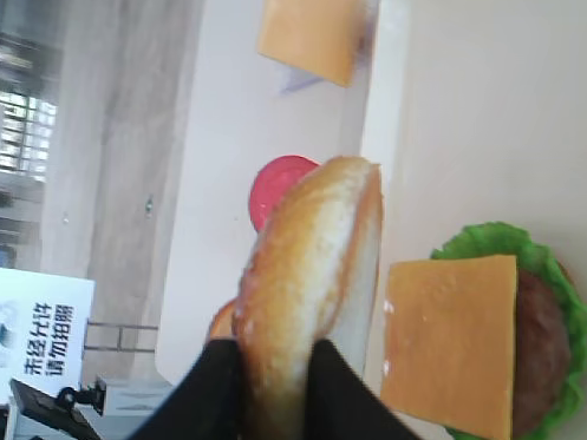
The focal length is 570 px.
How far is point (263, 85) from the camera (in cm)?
62.5
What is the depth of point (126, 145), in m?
4.024
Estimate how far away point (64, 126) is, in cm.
410.2
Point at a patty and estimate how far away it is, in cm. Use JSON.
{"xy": [543, 353], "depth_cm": 26.1}
